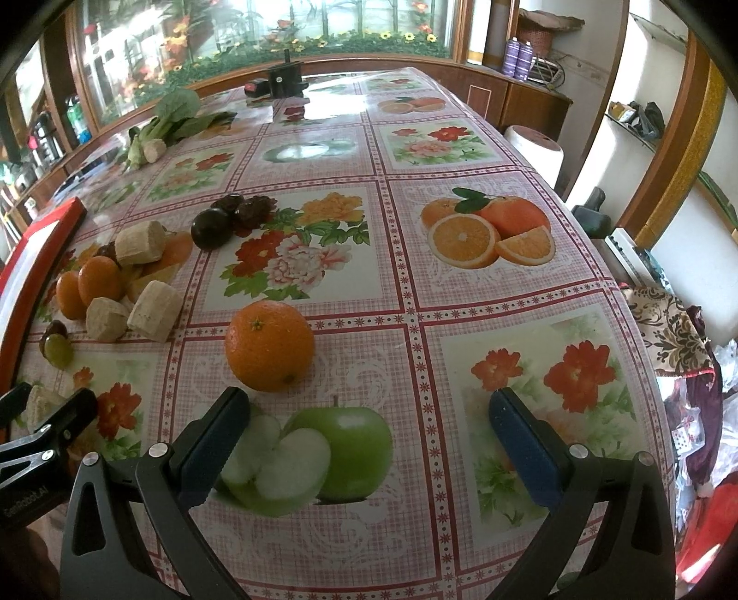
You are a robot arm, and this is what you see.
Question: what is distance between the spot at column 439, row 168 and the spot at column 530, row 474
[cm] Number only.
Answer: 20.6

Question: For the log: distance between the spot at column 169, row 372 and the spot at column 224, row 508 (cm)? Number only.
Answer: 7.3

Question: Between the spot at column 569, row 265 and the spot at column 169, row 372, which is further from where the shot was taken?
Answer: spot at column 569, row 265

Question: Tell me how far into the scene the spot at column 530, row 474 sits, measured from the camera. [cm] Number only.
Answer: 6.6

